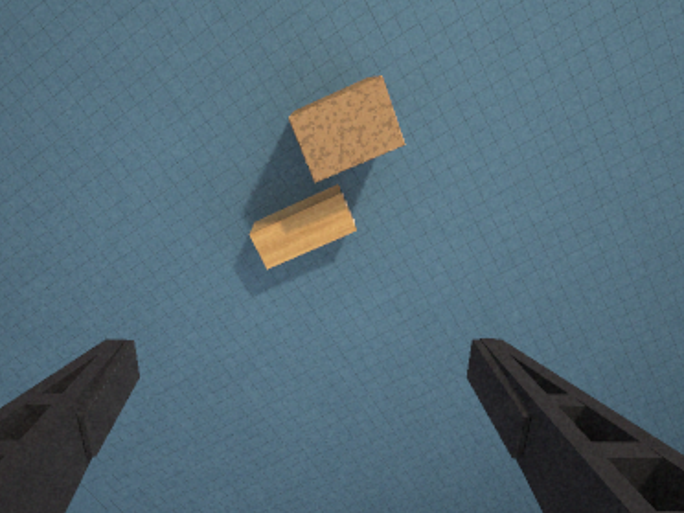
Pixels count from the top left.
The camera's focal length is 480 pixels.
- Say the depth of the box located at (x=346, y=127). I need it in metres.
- 0.355 metres.
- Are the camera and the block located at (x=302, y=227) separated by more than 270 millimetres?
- Yes.
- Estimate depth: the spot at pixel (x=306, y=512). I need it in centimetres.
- 60.3 centimetres.
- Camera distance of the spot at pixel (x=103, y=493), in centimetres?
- 57.9 centimetres.
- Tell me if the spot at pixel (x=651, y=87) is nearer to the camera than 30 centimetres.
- No.
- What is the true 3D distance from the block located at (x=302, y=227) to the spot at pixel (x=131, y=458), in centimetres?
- 38.1 centimetres.
